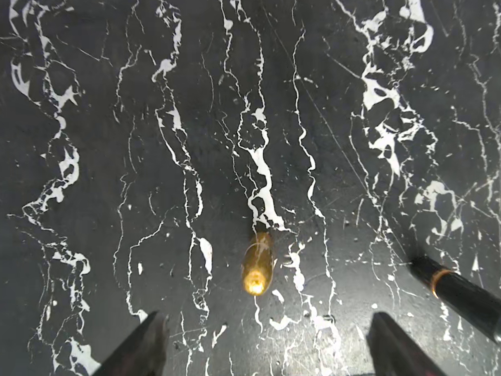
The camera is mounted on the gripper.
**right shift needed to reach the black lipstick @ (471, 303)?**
Yes

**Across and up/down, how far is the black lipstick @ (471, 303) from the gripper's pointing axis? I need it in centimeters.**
Move the gripper 11.2 cm right and 4.3 cm down.

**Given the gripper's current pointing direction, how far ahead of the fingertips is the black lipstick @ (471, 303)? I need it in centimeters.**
About 4.4 cm along the axis.

